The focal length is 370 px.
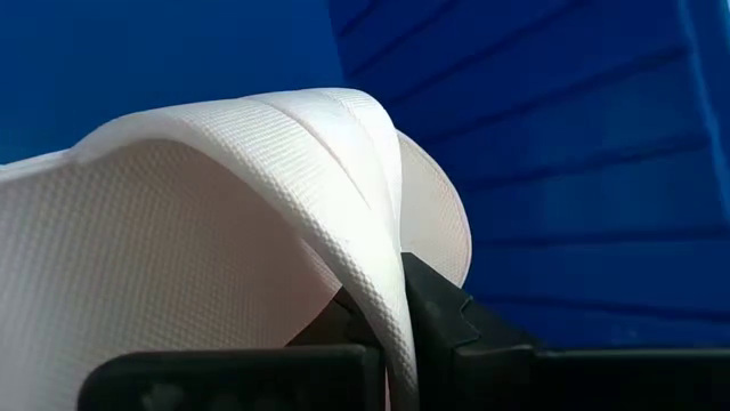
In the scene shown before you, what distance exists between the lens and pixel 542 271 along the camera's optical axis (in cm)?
17.8

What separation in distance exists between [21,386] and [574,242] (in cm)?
20.5

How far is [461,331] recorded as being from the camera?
6.3 cm

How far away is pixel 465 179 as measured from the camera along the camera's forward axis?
20.2cm

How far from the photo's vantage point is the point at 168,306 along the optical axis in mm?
122

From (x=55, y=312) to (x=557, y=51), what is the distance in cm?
20.2

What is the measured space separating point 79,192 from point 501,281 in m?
0.18

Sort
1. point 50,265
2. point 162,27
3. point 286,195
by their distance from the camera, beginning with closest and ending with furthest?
1. point 286,195
2. point 50,265
3. point 162,27

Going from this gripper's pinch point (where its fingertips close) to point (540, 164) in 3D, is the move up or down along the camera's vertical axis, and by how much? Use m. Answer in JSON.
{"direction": "up", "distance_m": 0.036}

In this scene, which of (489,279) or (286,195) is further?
(489,279)

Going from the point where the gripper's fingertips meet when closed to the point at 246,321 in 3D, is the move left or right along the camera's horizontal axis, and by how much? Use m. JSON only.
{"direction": "left", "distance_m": 0.051}

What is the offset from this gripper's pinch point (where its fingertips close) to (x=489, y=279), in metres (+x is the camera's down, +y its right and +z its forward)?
(0.022, 0.059, 0.094)

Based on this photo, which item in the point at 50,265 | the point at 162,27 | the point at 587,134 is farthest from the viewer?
the point at 162,27

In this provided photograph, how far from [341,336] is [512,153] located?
0.15m

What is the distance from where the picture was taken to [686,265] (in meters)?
0.14

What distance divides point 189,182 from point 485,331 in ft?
0.30

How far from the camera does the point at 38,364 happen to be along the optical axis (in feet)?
0.36

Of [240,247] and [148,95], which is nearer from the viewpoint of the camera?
[240,247]

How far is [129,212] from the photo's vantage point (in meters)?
0.11

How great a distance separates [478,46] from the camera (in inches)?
7.10

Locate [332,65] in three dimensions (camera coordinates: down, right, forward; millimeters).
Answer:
(-100, -22, 270)

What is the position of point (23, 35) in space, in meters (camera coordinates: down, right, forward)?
(-0.080, -0.162, 0.177)

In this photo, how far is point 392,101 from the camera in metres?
0.23

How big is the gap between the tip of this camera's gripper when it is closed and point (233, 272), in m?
0.06

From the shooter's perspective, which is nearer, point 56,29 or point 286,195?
point 286,195

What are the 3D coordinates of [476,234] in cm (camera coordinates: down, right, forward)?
(1.7, 6.2, 20.5)

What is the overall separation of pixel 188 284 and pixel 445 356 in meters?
0.10
